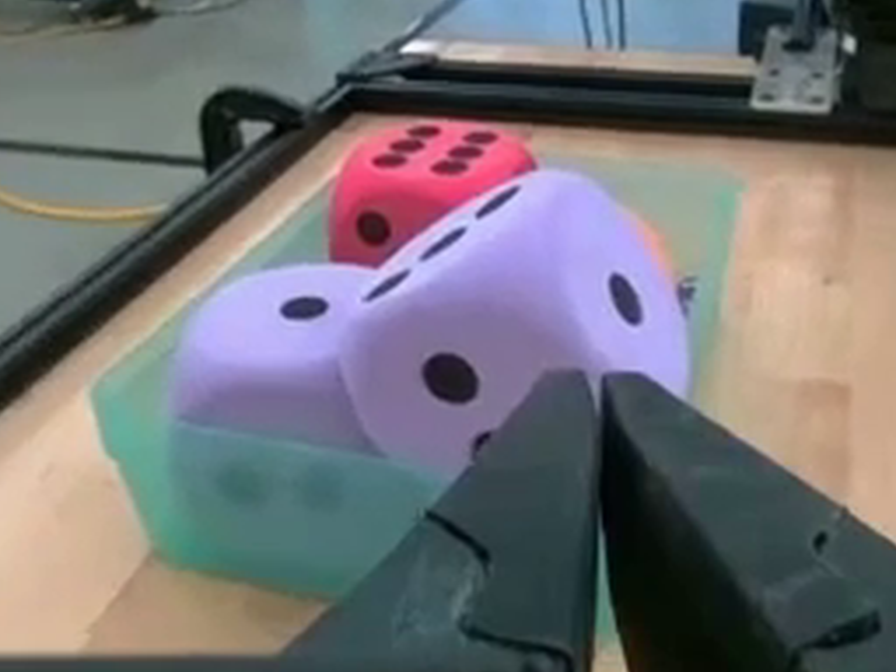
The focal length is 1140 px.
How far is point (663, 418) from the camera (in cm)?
9.4
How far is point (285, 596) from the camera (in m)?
0.383
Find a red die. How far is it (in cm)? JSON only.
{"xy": [425, 180], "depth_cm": 49.1}
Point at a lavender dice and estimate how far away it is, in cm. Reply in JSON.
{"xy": [477, 320], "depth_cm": 31.6}
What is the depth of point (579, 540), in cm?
7.2
